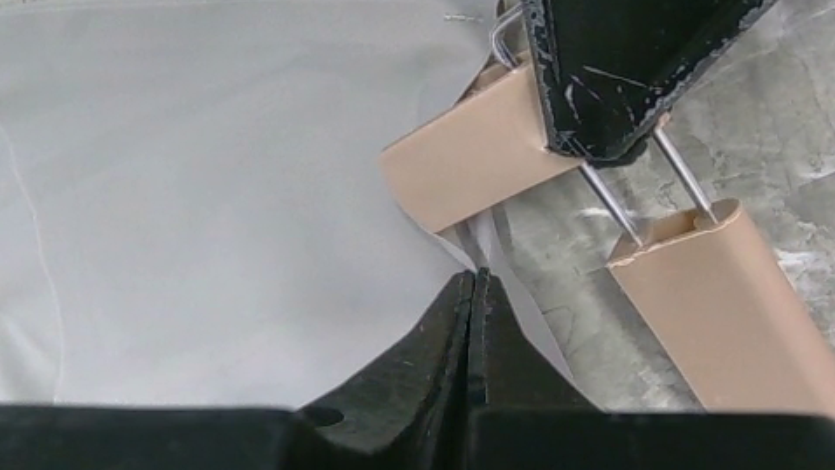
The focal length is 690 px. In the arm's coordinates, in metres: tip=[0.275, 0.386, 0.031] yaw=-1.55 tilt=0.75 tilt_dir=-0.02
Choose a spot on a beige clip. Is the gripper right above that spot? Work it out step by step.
Beige clip: at (708, 287)
Going straight down, the gripper lands at: (474, 275)
Error right in the picture ≈ 0.045 m
Error up in the picture ≈ 0.005 m
Picture right, in the arm's axes = (cos(yaw), sin(yaw)) = (cos(-1.55), sin(-1.55)) = (0.021, -1.000)
Picture up, in the arm's axes = (-sin(yaw), cos(yaw)) = (1.000, 0.021)
Move = error right * picture right + error up * picture up = 0.045 * (0.021, -1.000) + 0.005 * (1.000, 0.021) = (0.006, -0.045) m
New position = tip + move = (0.275, 0.386) + (0.006, -0.045) = (0.281, 0.341) m
Length of the move = sqrt(0.006^2 + (-0.045)^2) = 0.045 m
Lined up (within 0.02 m)? 0.045 >= 0.02, so no
